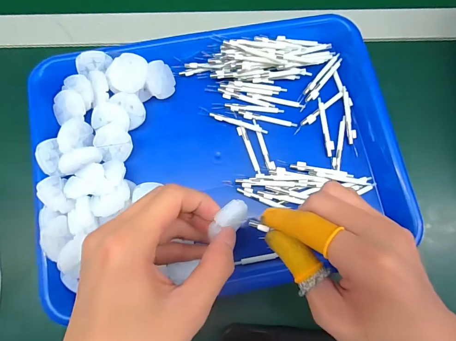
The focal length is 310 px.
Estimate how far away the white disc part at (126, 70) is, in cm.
28.6
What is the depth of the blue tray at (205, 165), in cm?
29.1
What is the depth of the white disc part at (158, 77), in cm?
30.2
